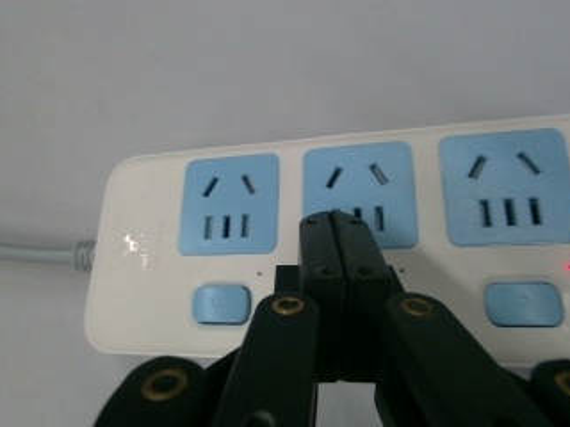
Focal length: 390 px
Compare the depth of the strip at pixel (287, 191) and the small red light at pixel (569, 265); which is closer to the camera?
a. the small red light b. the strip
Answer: a
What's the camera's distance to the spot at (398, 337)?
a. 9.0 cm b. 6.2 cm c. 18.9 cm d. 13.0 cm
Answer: b
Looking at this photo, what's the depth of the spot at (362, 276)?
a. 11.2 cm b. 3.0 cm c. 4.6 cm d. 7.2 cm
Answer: d
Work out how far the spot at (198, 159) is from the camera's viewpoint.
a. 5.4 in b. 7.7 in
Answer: a
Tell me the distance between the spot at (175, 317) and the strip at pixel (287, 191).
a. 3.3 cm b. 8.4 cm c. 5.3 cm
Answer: c
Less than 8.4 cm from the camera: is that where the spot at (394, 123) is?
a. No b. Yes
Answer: a
